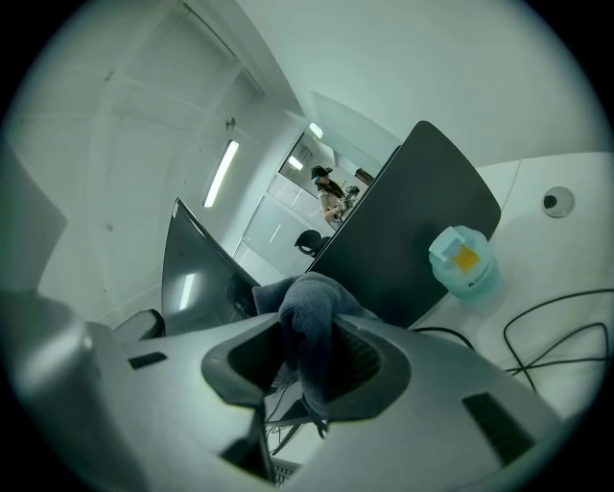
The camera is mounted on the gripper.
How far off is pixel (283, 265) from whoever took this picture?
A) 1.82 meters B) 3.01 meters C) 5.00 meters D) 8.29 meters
B
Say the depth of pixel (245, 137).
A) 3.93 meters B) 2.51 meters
B
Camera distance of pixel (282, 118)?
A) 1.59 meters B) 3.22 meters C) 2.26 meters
C
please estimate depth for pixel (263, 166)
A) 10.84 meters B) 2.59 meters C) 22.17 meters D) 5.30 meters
B
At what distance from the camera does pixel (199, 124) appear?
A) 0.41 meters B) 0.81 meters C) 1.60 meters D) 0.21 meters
C
